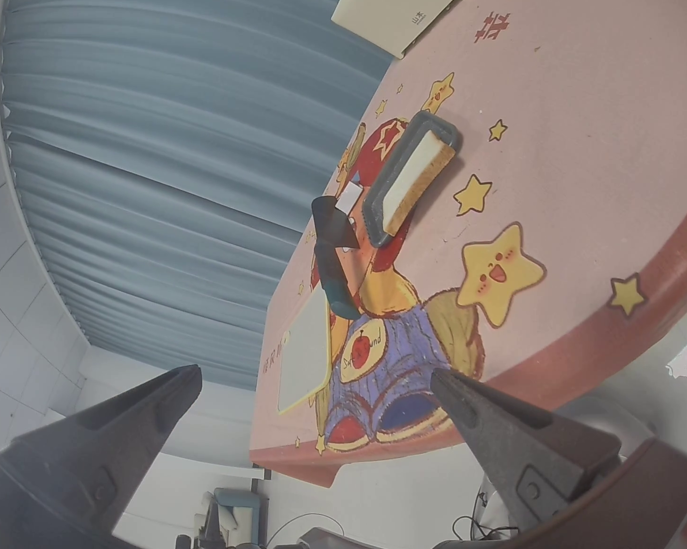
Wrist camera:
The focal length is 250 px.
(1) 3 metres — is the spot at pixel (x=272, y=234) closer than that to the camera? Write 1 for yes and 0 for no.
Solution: 1
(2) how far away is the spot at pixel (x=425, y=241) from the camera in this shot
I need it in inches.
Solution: It's roughly 8.6 inches from the lens.
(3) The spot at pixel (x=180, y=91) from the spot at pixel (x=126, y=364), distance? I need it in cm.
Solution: Approximately 367.5 centimetres.
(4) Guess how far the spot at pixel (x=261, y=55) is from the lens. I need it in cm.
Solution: About 67.6 centimetres from the camera.
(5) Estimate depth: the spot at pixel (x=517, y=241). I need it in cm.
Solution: I'd say 13.6 centimetres.
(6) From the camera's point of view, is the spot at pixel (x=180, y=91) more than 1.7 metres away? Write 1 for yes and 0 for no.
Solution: 0
